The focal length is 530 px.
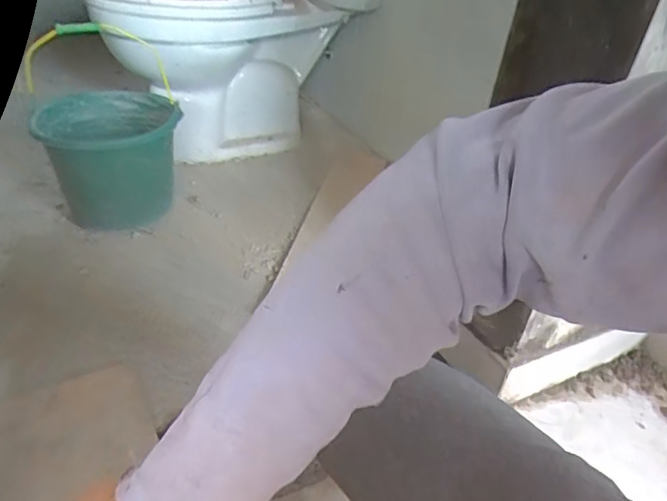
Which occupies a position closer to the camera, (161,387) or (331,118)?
(161,387)

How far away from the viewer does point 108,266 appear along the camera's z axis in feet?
3.21

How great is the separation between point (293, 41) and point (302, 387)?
1120mm

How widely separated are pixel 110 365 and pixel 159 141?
0.42 metres

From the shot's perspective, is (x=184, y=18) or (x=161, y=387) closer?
(x=161, y=387)

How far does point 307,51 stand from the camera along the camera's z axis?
1.27 metres

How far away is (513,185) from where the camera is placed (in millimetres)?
231

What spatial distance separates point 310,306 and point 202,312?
0.74m

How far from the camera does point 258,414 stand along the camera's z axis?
0.781 ft

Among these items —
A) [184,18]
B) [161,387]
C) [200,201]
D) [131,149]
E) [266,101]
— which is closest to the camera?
[161,387]

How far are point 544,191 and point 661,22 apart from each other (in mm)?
414

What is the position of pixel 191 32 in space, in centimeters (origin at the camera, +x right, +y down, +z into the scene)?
(-29.0, -44.5, 109.1)

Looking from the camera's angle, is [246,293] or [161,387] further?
[246,293]

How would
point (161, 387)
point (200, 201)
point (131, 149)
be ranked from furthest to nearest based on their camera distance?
1. point (200, 201)
2. point (131, 149)
3. point (161, 387)

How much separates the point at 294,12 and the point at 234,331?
0.70 meters

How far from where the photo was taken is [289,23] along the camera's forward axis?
115.6cm

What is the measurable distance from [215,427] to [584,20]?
0.50m

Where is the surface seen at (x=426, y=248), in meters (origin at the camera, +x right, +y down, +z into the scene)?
(0.042, -0.001, 0.244)

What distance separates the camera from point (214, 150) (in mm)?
1326

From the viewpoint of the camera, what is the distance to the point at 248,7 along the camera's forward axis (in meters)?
1.07

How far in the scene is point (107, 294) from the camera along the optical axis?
0.94 m

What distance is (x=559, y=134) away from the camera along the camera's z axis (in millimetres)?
229

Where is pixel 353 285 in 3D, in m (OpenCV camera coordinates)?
(0.009, 0.016, 0.243)
